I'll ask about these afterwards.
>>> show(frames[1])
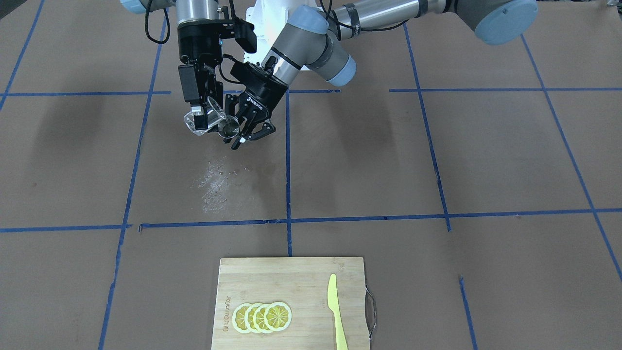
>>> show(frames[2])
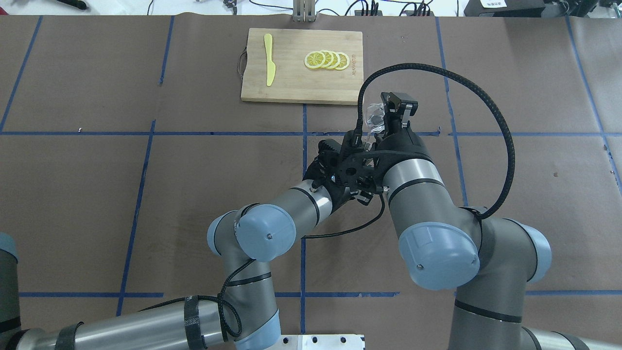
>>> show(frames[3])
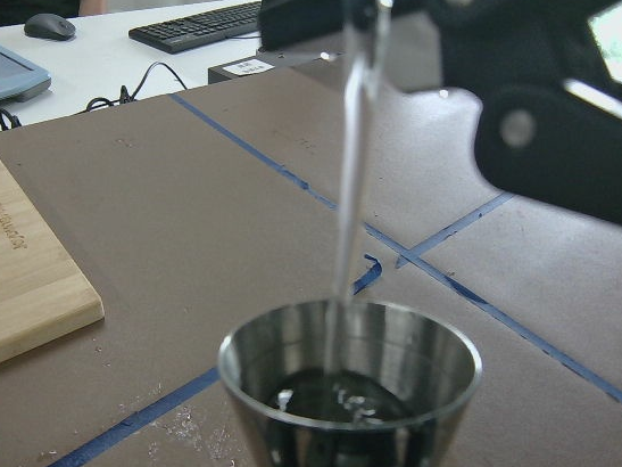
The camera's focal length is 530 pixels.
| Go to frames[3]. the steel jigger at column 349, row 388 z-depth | 177 millimeters |
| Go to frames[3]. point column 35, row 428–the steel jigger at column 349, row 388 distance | 216 millimeters |
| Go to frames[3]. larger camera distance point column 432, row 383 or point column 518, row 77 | Point column 432, row 383 |
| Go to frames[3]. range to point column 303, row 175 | 551 millimeters |
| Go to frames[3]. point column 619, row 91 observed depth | 81 millimeters |
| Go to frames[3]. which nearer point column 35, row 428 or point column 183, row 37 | Point column 35, row 428 |
